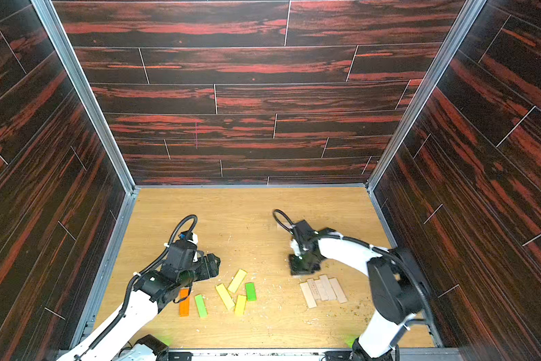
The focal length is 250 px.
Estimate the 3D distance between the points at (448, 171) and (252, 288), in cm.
73.5
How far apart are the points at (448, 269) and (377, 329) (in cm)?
41.5
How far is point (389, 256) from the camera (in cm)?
52.4
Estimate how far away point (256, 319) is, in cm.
84.1
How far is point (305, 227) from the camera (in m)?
0.782
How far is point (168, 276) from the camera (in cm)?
60.2
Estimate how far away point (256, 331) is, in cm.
81.4
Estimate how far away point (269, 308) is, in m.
0.857
